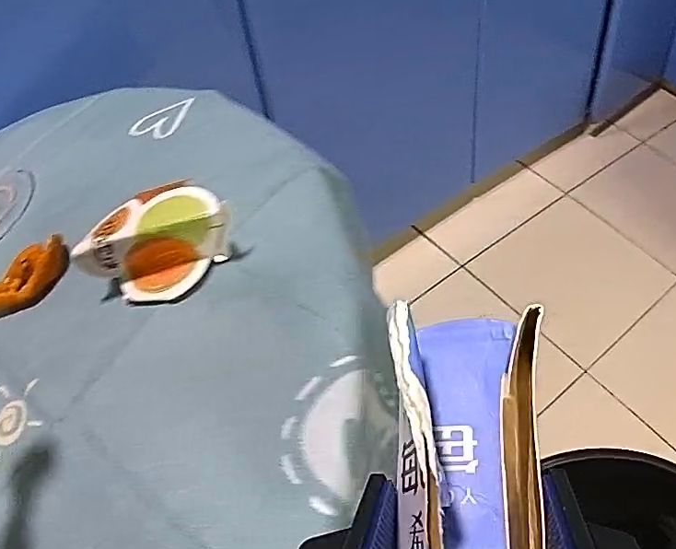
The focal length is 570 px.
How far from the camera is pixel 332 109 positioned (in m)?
0.757

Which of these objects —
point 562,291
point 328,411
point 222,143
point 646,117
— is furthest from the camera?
point 646,117

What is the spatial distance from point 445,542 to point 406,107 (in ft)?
2.663

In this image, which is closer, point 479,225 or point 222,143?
point 222,143

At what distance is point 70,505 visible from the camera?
0.692ft

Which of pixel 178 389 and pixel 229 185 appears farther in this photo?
pixel 229 185

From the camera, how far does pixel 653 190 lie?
1.074m

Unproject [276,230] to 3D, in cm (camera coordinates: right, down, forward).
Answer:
(-3.2, -2.2, 28.8)

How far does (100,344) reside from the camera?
0.262m

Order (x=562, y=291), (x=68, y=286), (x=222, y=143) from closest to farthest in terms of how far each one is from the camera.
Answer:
(x=68, y=286), (x=222, y=143), (x=562, y=291)

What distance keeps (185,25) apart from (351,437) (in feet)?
1.658

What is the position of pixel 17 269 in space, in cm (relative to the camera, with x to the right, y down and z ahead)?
(-19.1, -0.9, 29.7)

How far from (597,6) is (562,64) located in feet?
0.465

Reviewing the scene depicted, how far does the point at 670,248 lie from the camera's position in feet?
3.183

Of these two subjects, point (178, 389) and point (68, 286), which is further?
point (68, 286)

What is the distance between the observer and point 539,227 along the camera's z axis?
1043 mm

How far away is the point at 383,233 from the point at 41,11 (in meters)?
0.695

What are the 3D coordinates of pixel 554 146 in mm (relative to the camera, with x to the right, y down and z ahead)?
(472, -297, 1184)

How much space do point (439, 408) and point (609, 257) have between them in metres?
0.995

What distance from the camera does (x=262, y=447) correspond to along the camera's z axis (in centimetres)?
21.3

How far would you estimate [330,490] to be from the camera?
19.8 centimetres

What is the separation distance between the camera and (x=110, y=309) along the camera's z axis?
0.275 m

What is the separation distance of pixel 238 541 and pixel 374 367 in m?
0.092
